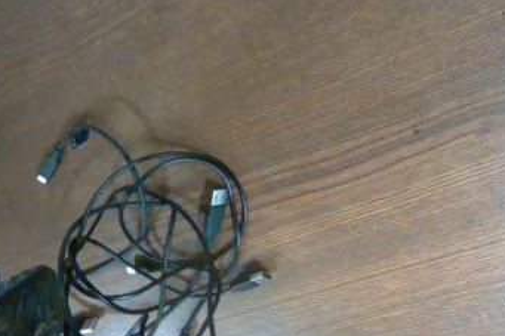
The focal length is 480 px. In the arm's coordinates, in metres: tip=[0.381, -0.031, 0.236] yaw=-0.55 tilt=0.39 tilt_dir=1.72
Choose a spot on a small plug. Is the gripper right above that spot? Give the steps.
Small plug: pixel (52, 163)
Going straight down, the gripper lands at: (389, 124)
Gap right in the picture ≈ -0.276 m
Gap up in the picture ≈ -0.044 m
Picture right, in the arm's axes = (cos(yaw), sin(yaw)) = (cos(-0.55), sin(-0.55)) = (0.853, -0.523)
Picture up, in the arm's axes = (-sin(yaw), cos(yaw)) = (0.523, 0.853)
Move = gap right × picture right + gap up × picture up = -0.276 × (0.853, -0.523) + (-0.044) × (0.523, 0.853) = (-0.258, 0.107) m
New position = tip + move = (0.381, -0.031) + (-0.258, 0.107) = (0.123, 0.076) m
Length of the move = √((-0.258)² + 0.107²) = 0.279 m
Lined up (within 0.02 m)? 0.279 ≥ 0.02, so no
